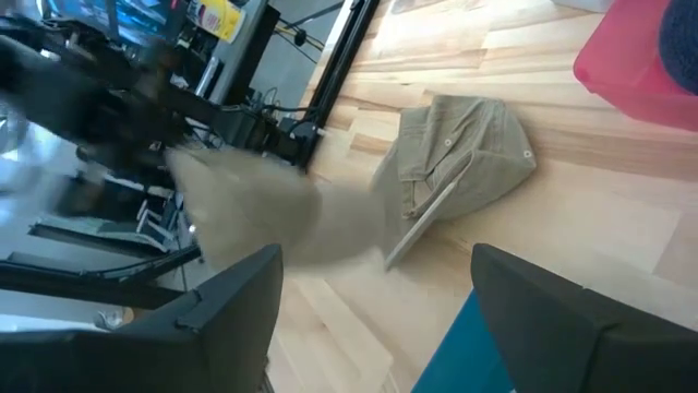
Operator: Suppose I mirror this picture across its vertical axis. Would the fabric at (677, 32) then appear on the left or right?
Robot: left
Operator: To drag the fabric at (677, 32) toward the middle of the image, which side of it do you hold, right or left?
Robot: left
